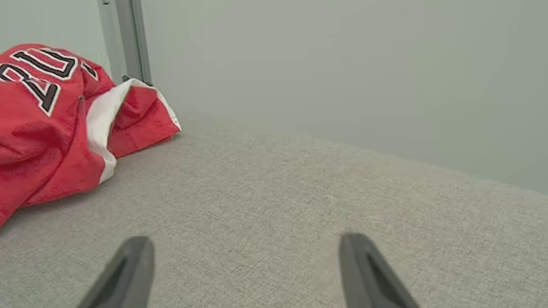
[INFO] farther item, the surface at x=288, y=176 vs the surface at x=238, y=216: surface at x=288, y=176
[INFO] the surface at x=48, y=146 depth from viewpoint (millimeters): 354
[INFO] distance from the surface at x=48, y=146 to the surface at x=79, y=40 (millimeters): 633
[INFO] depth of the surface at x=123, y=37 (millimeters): 1122
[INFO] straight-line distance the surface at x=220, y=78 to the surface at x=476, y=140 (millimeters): 516
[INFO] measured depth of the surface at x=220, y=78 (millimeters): 1017
